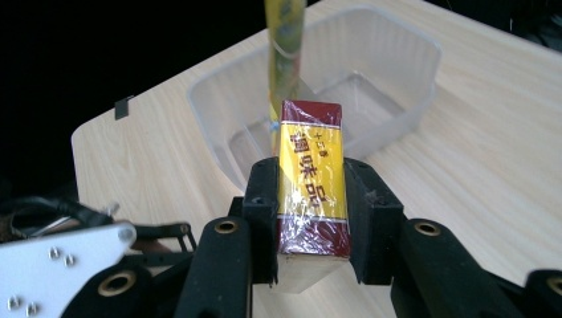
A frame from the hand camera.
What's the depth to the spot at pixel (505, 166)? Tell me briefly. Depth: 28.4 cm.
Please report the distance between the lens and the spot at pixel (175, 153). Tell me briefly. About 38.7 cm from the camera.
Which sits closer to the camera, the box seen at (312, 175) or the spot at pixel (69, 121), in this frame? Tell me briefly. The box seen at (312, 175).
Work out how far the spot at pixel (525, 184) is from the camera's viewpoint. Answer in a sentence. Its depth is about 26.9 cm.
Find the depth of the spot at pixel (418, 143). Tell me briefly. About 32.0 cm from the camera.
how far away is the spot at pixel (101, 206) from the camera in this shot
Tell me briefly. Roughly 35.9 cm from the viewpoint.
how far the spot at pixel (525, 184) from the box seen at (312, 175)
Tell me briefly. Just about 28.4 cm.
